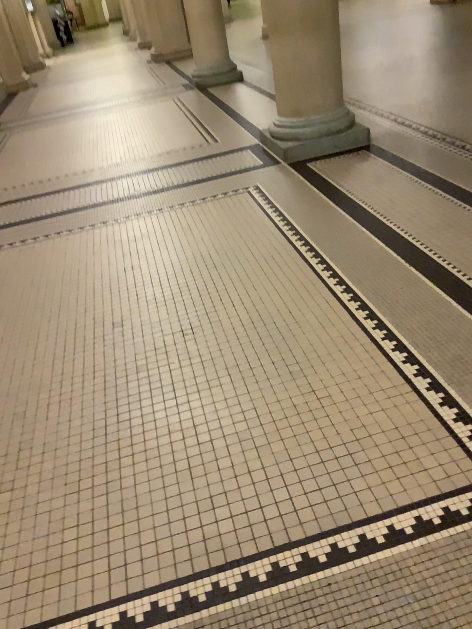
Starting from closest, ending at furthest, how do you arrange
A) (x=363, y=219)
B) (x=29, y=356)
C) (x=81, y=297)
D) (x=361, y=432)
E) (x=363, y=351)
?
1. (x=361, y=432)
2. (x=363, y=351)
3. (x=29, y=356)
4. (x=81, y=297)
5. (x=363, y=219)

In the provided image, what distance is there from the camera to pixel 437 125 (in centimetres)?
445

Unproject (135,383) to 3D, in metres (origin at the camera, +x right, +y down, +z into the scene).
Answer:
(-0.40, 0.31, 2.10)

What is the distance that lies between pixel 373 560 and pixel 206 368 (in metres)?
1.00

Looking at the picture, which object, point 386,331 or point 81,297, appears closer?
point 386,331

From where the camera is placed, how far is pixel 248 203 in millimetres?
3598

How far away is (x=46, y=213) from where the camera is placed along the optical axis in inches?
163

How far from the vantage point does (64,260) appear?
330cm

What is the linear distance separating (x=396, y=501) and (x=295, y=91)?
137 inches

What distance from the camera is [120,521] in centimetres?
155

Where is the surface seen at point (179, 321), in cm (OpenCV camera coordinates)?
(-26, 7, 244)

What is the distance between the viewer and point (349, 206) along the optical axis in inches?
129

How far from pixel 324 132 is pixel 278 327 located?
2.49 metres

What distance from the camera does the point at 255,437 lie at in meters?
1.75

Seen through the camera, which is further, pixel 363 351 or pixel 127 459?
pixel 363 351

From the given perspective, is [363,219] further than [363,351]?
Yes

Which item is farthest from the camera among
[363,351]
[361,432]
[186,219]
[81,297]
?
[186,219]

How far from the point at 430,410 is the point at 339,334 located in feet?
1.75

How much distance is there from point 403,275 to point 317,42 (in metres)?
2.32

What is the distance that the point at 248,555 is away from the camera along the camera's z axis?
4.54ft

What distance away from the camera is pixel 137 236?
11.3 feet

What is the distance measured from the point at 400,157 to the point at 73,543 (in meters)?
3.47

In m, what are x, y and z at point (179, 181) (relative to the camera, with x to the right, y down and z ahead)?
(-0.46, -1.04, 4.28)
